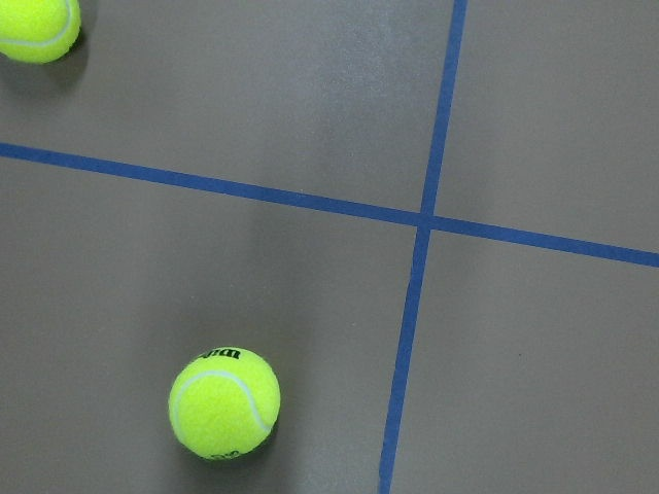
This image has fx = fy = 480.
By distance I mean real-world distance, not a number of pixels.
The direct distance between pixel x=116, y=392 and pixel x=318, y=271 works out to 6.7 inches.
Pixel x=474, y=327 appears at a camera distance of 13.6 inches.
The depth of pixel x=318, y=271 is 13.7 inches.
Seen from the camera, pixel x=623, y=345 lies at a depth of 13.5 inches.
